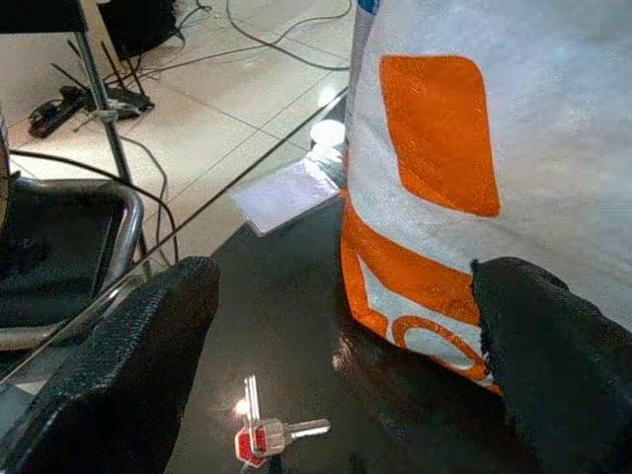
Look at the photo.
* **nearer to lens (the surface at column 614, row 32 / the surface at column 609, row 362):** the surface at column 609, row 362
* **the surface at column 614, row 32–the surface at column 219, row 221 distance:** 0.28 metres
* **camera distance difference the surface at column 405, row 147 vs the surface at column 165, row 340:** 0.10 metres
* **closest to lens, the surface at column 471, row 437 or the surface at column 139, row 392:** the surface at column 139, row 392
